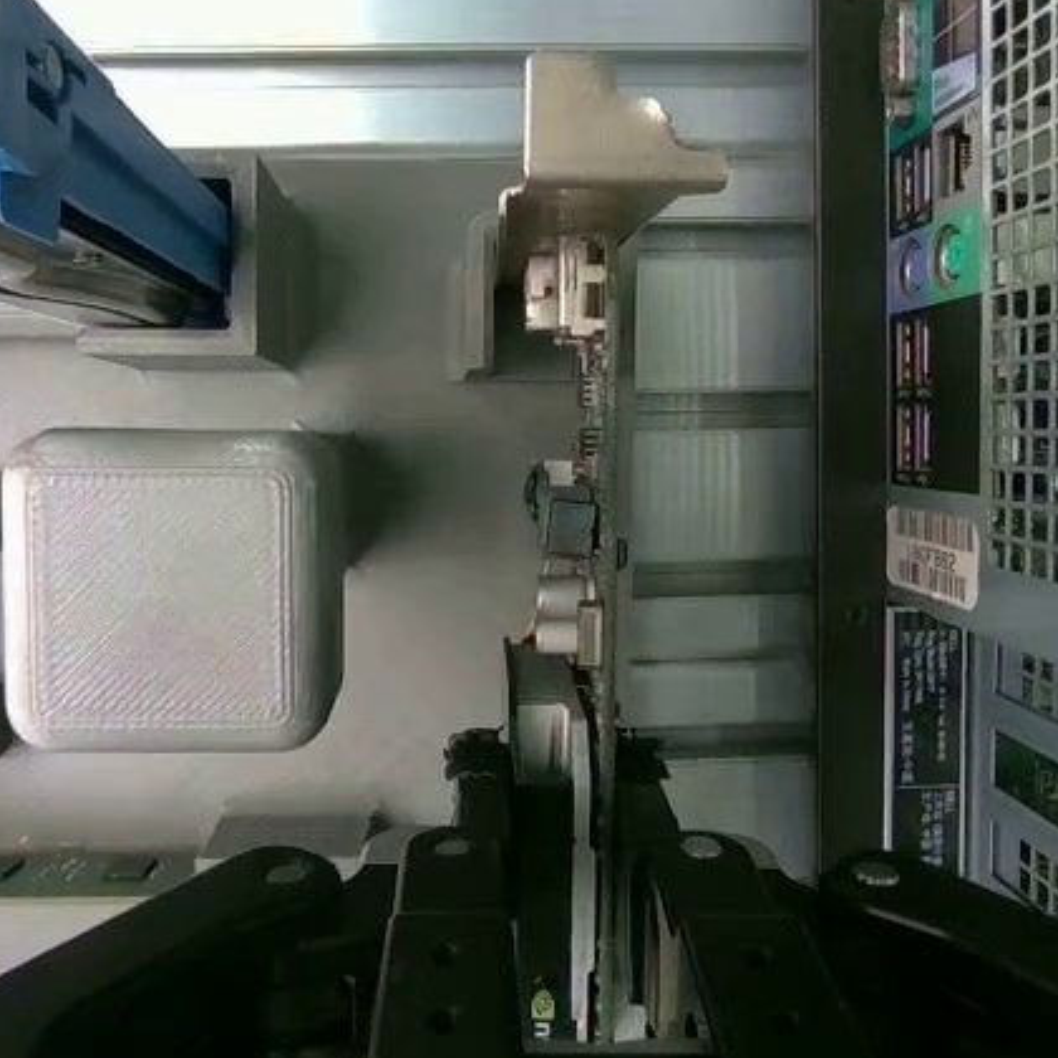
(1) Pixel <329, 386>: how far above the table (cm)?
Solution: Its height is 0.0 cm.
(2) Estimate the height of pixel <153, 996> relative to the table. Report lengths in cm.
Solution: It's 14.5 cm up.
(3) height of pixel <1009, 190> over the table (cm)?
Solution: Its height is 6.2 cm.
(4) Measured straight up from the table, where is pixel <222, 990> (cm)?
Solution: It's 13.8 cm up.
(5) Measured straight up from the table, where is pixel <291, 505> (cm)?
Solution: Its height is 14.1 cm.
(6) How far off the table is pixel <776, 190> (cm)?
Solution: Its height is 0.0 cm.
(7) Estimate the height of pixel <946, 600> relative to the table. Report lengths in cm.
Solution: It's 4.0 cm up.
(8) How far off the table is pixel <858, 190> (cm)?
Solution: Its height is 1.8 cm.
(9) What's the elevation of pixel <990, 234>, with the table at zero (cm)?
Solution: Its height is 5.6 cm.
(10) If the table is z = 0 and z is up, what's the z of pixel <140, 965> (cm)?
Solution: Its height is 14.4 cm.
